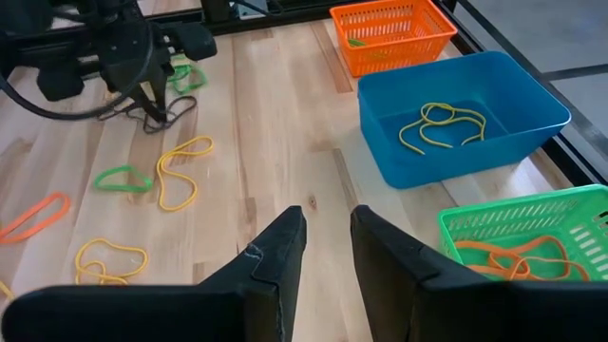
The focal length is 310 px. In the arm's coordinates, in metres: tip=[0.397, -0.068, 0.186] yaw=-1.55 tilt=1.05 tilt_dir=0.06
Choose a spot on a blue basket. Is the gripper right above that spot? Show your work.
Blue basket: pixel (480, 82)
Going straight down, the gripper lands at: (332, 335)
Error right in the picture ≈ 0.205 m
Error up in the picture ≈ 0.276 m
Picture right, in the arm's axes = (cos(yaw), sin(yaw)) = (cos(-1.55), sin(-1.55)) = (0.021, -1.000)
Picture up, in the arm's axes = (-sin(yaw), cos(yaw)) = (1.000, 0.021)
Move = error right × picture right + error up × picture up = 0.205 × (0.021, -1.000) + 0.276 × (1.000, 0.021) = (0.280, -0.199) m
New position = tip + move = (0.397, -0.068) + (0.280, -0.199) = (0.677, -0.267) m
Distance to move = √(0.280² + (-0.199)²) = 0.344 m
Lined up (within 0.02 m)? 0.344 ≥ 0.02, so no
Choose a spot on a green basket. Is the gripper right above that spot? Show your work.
Green basket: pixel (564, 214)
Going straight down, the gripper lands at: (332, 335)
Error right in the picture ≈ 0.216 m
Error up in the picture ≈ 0.090 m
Picture right, in the arm's axes = (cos(yaw), sin(yaw)) = (cos(-1.55), sin(-1.55)) = (0.021, -1.000)
Picture up, in the arm's axes = (-sin(yaw), cos(yaw)) = (1.000, 0.021)
Move = error right × picture right + error up × picture up = 0.216 × (0.021, -1.000) + 0.090 × (1.000, 0.021) = (0.095, -0.214) m
New position = tip + move = (0.397, -0.068) + (0.095, -0.214) = (0.492, -0.282) m
Distance to move = √(0.095² + (-0.214)²) = 0.234 m
Lined up (within 0.02 m)? 0.234 ≥ 0.02, so no
